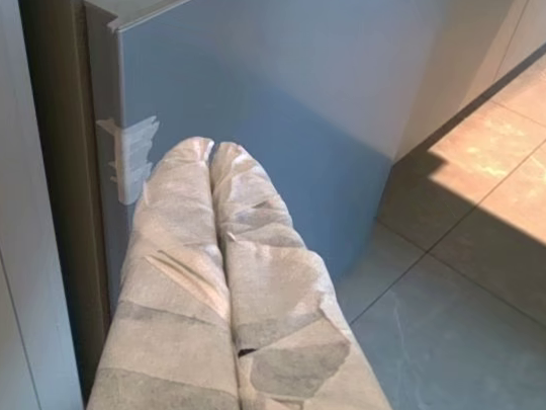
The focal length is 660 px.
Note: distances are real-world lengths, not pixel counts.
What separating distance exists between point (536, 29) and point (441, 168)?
44.7 cm

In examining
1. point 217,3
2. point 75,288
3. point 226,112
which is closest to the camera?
point 217,3

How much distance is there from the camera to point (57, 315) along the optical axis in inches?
31.05

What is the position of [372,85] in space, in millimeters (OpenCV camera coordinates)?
(127, -162, 940)

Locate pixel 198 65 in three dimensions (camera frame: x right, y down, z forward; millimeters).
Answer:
(-68, -125, 596)

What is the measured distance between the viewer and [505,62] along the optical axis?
5.578ft

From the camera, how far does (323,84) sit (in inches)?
32.17

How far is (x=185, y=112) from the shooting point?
61.6 cm

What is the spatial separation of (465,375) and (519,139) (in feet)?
2.342

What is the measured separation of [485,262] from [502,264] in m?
0.031

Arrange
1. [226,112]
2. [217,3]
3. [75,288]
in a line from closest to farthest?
1. [217,3]
2. [226,112]
3. [75,288]

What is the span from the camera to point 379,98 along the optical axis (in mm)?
986

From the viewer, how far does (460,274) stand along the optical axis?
141.0 centimetres

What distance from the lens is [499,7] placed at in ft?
4.695

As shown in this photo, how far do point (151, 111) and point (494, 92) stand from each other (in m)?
1.456

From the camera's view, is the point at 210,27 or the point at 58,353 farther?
the point at 58,353

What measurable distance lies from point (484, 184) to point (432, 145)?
0.498ft

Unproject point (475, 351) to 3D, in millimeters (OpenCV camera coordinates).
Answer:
(349, 258, 1284)

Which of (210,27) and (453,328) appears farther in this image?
(453,328)

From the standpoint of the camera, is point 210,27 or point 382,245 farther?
point 382,245

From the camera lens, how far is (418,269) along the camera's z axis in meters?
1.402

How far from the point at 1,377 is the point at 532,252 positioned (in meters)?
1.103

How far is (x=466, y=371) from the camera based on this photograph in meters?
1.253
